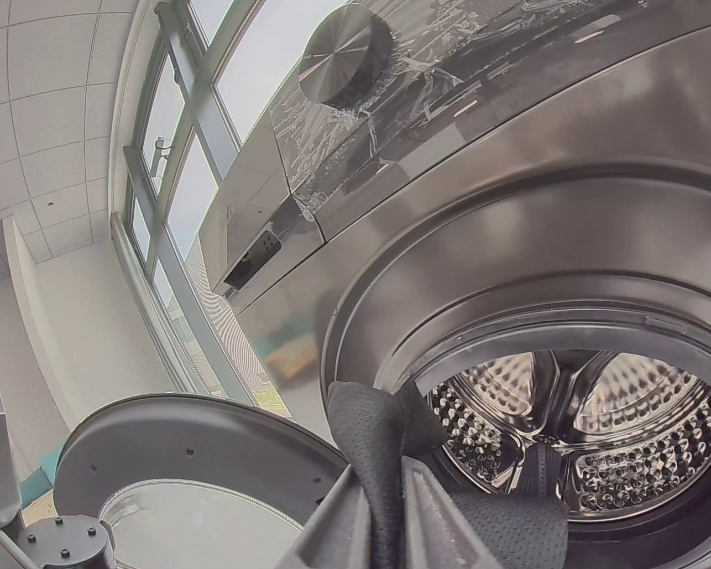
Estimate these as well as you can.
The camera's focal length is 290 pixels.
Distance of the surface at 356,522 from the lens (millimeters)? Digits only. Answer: 56
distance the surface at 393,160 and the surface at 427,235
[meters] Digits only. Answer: 0.044
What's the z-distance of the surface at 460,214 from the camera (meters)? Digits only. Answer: 0.138
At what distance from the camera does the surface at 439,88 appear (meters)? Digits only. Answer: 0.113
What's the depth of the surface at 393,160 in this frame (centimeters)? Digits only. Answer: 14.4
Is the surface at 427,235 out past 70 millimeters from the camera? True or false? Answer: true
